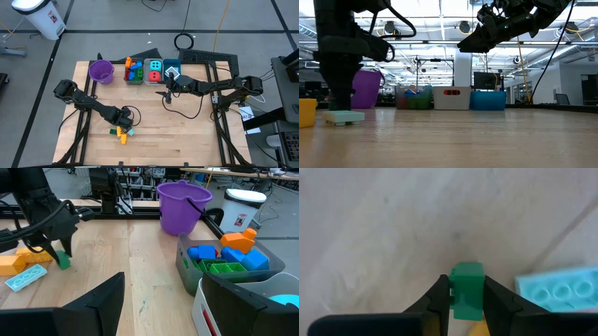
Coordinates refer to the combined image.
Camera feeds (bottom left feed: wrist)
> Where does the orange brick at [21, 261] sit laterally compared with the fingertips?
I'd say 29.3 centimeters left.
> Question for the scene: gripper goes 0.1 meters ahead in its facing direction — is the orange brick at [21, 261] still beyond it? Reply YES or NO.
YES
